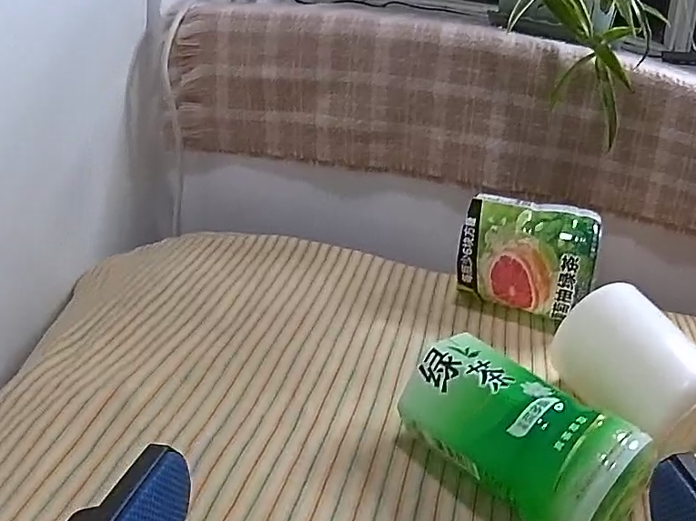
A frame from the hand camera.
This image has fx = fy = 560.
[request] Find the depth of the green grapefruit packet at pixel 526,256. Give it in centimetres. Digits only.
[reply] 38
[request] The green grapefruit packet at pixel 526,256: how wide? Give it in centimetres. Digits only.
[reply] 9
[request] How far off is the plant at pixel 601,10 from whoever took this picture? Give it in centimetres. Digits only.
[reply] 38
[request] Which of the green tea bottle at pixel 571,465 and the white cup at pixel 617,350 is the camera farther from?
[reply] white cup
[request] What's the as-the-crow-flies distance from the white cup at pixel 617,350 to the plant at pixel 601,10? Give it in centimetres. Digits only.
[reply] 27
